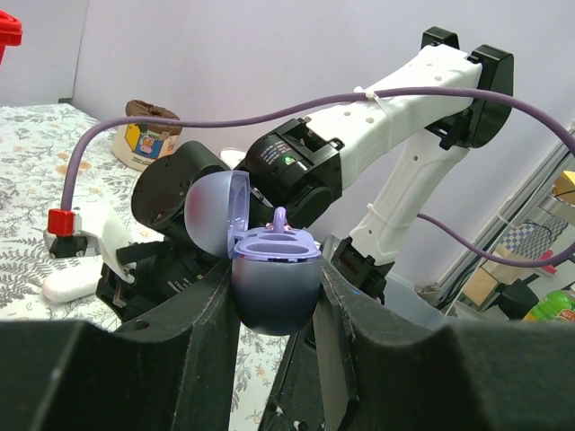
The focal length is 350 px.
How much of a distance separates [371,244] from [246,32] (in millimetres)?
539

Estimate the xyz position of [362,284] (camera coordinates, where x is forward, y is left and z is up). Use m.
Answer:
(0.514, -0.120, -0.096)

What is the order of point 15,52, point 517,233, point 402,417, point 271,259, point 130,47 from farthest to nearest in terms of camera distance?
point 517,233
point 130,47
point 15,52
point 271,259
point 402,417

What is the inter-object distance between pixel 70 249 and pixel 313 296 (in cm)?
23.4

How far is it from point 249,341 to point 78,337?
0.468 meters

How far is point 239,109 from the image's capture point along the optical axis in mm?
808

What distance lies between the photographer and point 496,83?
1.123 ft

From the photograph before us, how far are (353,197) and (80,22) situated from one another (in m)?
0.754

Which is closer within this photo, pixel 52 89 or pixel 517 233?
pixel 52 89

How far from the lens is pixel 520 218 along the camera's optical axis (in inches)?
28.08

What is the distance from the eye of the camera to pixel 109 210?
0.300 metres

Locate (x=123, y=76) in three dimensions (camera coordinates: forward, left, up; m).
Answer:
(0.846, 0.380, 0.344)

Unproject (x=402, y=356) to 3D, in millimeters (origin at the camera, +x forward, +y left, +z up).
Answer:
(46, -16, -18)

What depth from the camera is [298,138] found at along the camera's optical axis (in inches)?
12.29

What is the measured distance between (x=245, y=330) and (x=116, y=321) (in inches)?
6.61

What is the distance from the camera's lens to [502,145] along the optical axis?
2.311 ft

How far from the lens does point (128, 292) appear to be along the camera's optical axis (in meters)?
0.290

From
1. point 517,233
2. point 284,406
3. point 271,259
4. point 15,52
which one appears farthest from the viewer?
point 517,233

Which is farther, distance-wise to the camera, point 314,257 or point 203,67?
point 203,67

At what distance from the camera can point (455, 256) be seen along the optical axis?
0.815 m

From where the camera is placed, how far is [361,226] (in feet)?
1.676

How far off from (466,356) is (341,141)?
280 millimetres

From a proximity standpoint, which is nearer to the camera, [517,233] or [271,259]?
[271,259]
